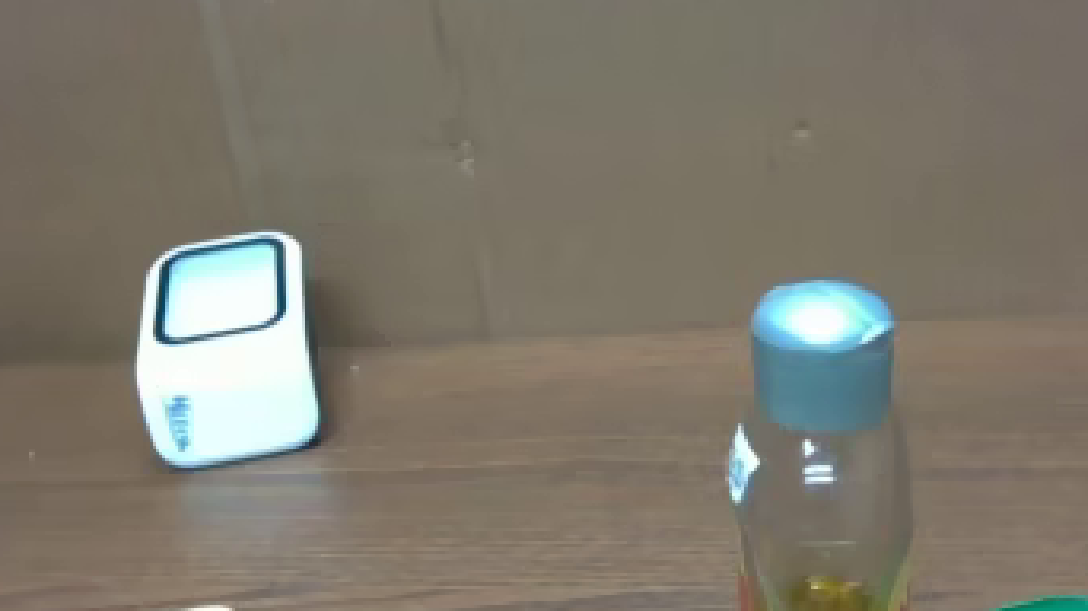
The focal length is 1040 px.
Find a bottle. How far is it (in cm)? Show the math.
Position in the image: (819, 450)
Edges: (742, 579), (905, 573)
Span in the image = sqrt((905 - 742)^2 + (579 - 573)^2) = 163 px
Physical span: about 3.8 cm
Distance from the camera = focal length * physical span / span in the image = 1040 * 3.8 / 163 = 24.2 cm
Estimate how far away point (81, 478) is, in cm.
56.0
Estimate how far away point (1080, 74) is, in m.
0.519
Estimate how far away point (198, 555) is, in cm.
47.4
